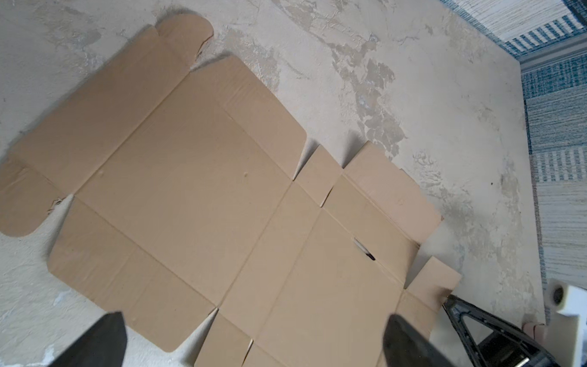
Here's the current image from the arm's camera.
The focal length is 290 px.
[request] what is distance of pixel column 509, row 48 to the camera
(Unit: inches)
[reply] 29.3 in or so.
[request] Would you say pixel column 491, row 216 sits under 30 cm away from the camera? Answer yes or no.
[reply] no
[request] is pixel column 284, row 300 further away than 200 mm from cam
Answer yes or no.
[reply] yes
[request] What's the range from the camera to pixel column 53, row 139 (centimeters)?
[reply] I'd say 19.2 cm.
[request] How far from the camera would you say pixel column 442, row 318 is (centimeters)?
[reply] 44.9 cm from the camera.
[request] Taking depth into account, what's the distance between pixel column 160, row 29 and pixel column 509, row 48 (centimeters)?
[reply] It's about 82.0 cm.
